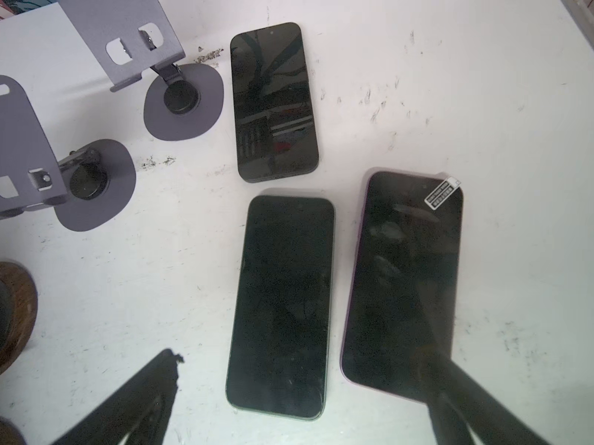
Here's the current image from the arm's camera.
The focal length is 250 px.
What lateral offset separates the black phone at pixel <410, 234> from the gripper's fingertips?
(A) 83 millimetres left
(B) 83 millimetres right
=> B
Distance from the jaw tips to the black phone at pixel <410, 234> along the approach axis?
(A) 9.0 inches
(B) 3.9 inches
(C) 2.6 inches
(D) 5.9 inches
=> B
